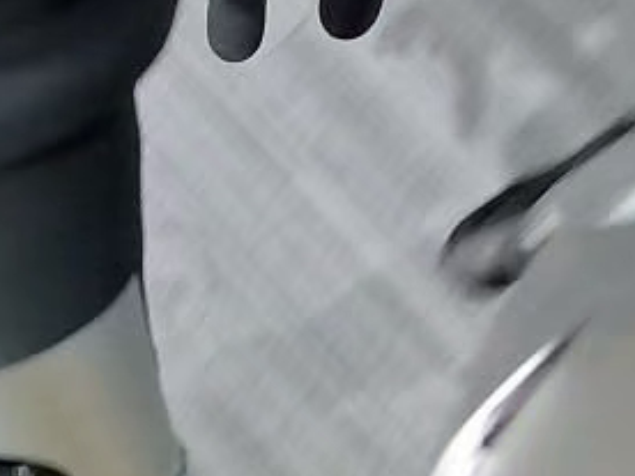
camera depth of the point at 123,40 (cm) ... 6.1
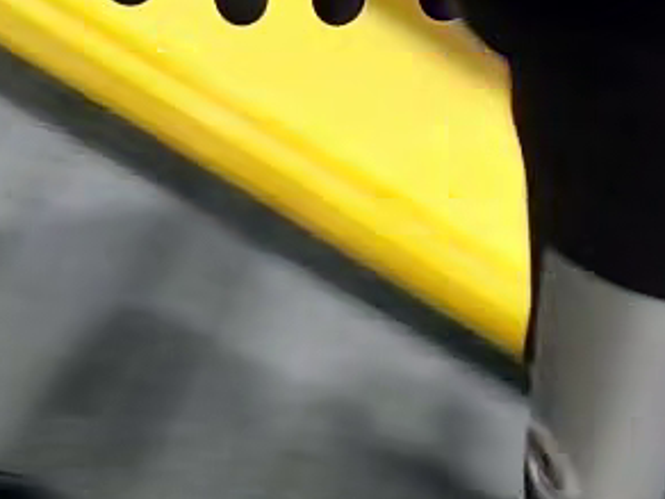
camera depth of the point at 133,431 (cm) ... 50.9
